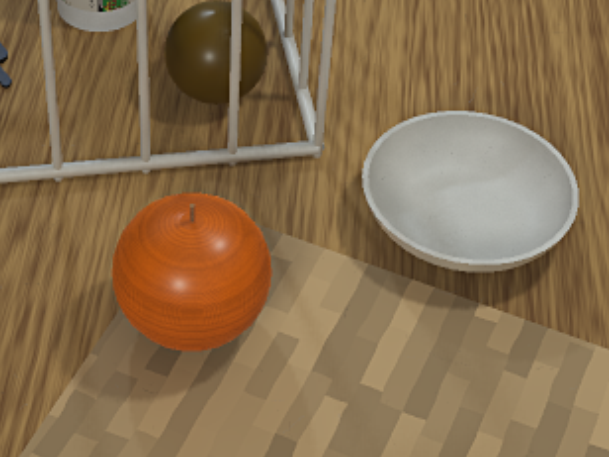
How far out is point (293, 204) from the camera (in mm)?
770

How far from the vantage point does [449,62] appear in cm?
85.5

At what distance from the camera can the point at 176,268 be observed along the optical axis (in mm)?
652

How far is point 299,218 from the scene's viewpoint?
764 millimetres

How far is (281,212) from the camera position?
2.513ft

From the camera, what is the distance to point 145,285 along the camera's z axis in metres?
0.66

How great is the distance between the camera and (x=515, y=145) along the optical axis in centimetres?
78.4

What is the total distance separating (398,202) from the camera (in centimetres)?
76.7

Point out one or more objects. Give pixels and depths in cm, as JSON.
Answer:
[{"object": "bowl", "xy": [469, 190], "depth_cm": 77.9}]
